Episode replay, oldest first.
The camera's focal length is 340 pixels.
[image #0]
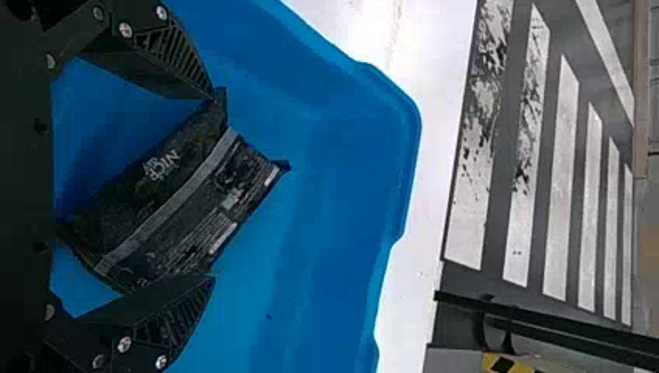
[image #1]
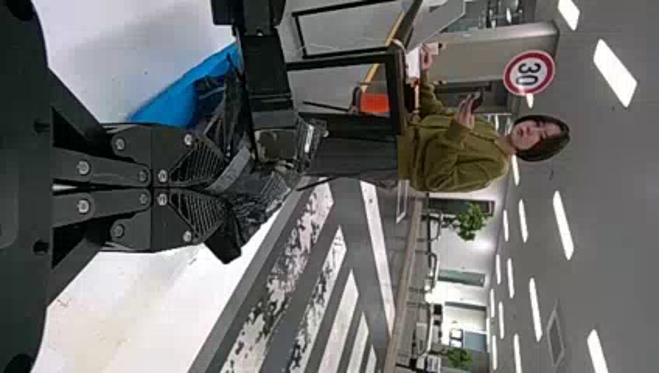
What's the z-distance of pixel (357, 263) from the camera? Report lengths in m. 4.21 meters
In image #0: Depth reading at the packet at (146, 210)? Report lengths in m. 0.19 meters
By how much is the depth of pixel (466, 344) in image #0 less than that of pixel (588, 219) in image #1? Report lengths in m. 2.25 meters
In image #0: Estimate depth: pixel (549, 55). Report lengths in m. 2.96 meters
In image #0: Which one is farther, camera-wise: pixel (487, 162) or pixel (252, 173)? pixel (487, 162)
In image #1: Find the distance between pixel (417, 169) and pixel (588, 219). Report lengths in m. 3.76 meters
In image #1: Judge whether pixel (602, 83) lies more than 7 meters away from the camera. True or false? false
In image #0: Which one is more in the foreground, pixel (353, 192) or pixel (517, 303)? pixel (353, 192)
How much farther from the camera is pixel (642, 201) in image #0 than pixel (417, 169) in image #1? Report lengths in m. 3.67 meters
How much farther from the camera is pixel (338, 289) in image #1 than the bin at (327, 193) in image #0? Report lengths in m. 3.22 meters
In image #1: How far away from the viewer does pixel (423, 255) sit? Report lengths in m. 8.44 meters
